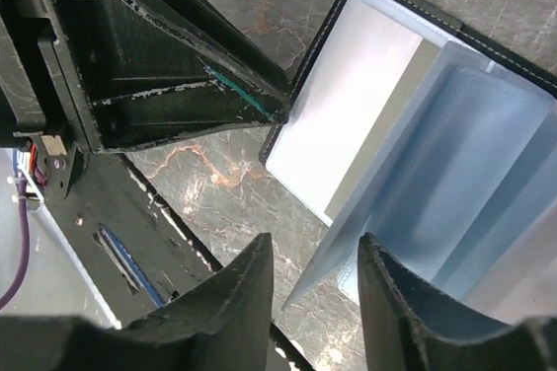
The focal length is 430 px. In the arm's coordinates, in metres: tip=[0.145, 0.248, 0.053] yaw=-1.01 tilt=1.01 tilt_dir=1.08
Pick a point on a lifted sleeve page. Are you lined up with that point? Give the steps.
Lifted sleeve page: at (456, 182)
Spot straight below the gripper: (337, 235)
Offset right in the picture ≈ 0.035 m
Offset up in the picture ≈ 0.020 m
Picture right, in the arm's axes = (cos(yaw), sin(yaw)) = (cos(-1.01), sin(-1.01)) = (0.532, -0.847)
Picture up, in the arm's axes = (-sin(yaw), cos(yaw)) = (0.847, 0.532)
Move = offset right · picture right + offset up · picture up = 0.035 · (0.532, -0.847) + 0.020 · (0.847, 0.532) = (0.036, -0.019) m
Goal = tip + move = (0.145, 0.248) + (0.036, -0.019) = (0.181, 0.229) m
Length of the move = √(0.036² + (-0.019)²) = 0.041 m
Lined up (within 0.02 m)? 0.041 ≥ 0.02, so no
